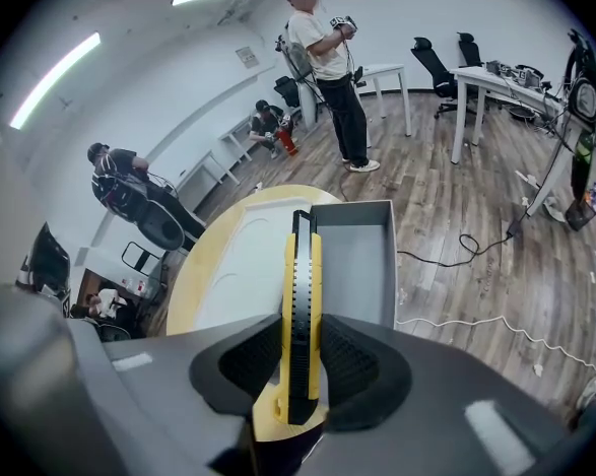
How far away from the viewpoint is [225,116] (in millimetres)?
2481

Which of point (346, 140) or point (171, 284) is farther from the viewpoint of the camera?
point (171, 284)

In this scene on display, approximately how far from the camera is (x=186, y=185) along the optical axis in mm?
2486

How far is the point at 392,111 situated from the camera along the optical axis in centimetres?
164.2

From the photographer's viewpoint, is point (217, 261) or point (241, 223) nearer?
point (241, 223)

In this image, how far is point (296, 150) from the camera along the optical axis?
2.065 meters

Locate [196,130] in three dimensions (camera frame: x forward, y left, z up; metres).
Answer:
(2.254, 1.914, 2.020)

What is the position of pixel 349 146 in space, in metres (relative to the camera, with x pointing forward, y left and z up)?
(1.119, -0.420, 0.754)

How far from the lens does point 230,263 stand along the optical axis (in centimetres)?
23.4

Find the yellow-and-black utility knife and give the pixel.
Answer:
(300, 290)

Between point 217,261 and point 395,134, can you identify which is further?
point 395,134

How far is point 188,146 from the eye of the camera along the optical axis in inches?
89.98

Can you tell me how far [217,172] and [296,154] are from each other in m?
1.819

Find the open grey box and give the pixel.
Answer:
[359, 260]

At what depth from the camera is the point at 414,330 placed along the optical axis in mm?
554

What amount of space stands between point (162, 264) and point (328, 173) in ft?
10.282

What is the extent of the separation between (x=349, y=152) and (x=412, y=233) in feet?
2.726

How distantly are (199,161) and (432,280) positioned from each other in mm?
2713

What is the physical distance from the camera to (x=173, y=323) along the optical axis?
336 millimetres
